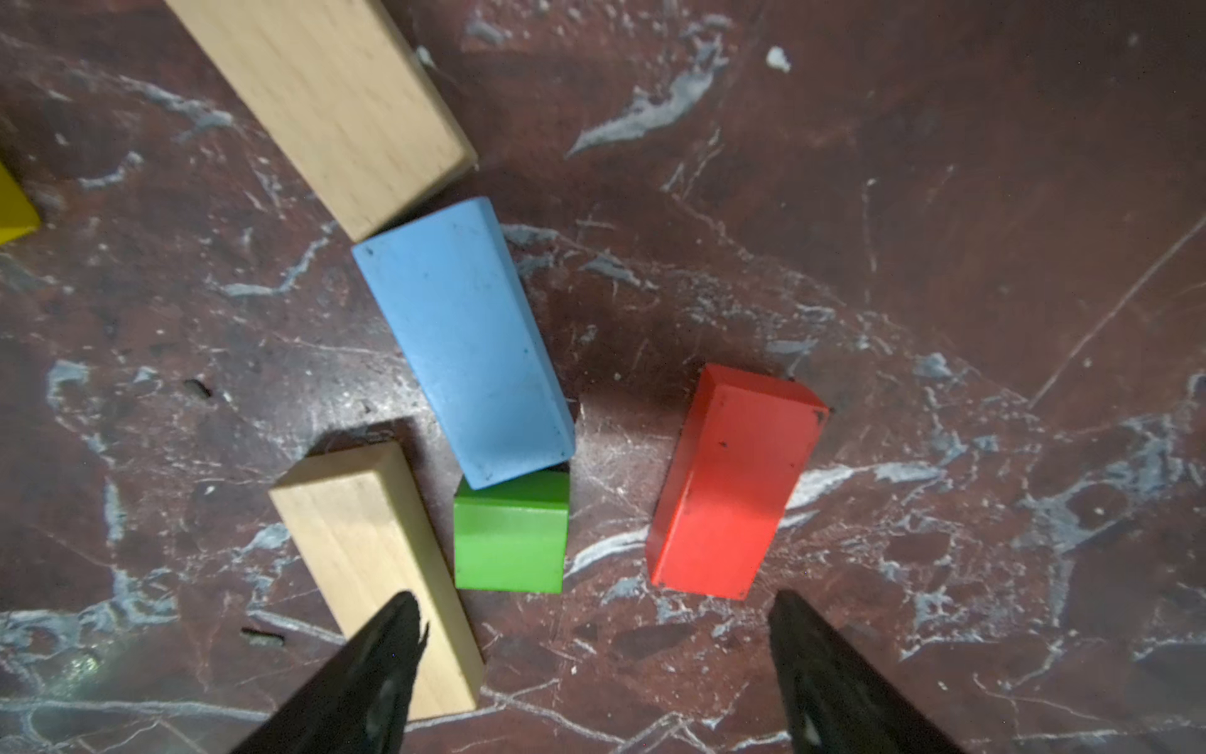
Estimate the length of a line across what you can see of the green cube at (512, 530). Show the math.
Real span ≈ 3.0 cm
Endpoints: (453, 530), (568, 530)
Span in pixels = 568 − 453 = 115 px
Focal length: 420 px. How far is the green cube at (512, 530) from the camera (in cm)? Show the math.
Depth = focal length × real span ÷ span in pixels = 420 × 3.0 ÷ 115 = 11.0 cm
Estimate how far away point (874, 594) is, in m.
0.148
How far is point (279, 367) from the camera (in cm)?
11.2
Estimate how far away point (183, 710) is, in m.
0.156
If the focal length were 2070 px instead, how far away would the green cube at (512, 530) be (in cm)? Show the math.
Depth = focal length × real span ÷ span in pixels = 2070 × 3.0 ÷ 115 = 54.0 cm
